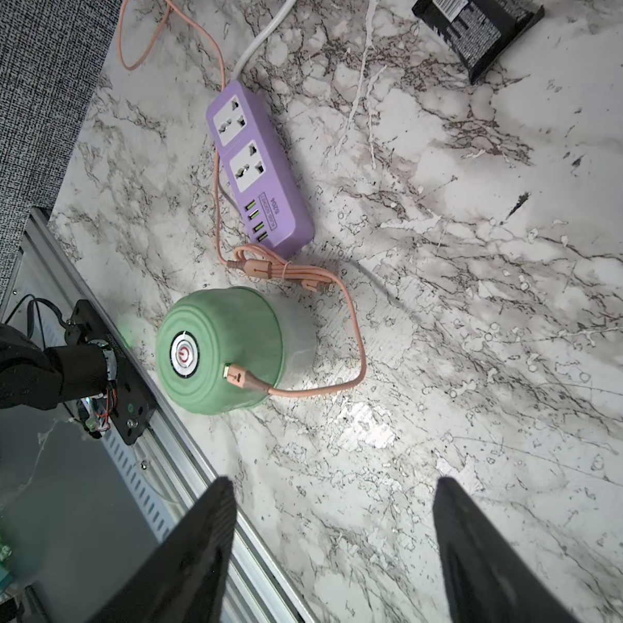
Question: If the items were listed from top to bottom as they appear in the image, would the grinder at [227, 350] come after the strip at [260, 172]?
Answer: Yes.

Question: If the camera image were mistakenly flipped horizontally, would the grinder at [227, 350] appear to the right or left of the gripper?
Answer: Right.

